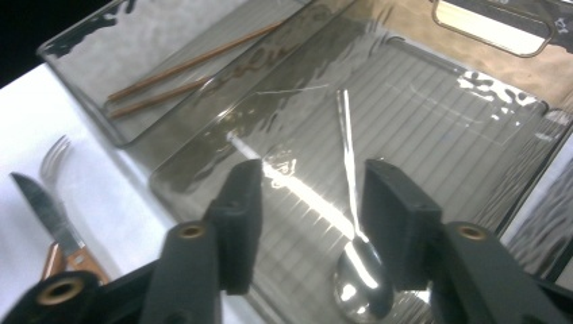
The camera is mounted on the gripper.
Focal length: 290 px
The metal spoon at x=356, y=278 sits 7.5 inches from the camera.
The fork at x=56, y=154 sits 11.0 inches from the camera.
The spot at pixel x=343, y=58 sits 10.8 inches from the camera.
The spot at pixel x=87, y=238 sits 9.4 inches from the camera.
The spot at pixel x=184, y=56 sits 12.9 inches from the camera.
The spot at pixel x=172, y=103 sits 11.6 inches from the camera.
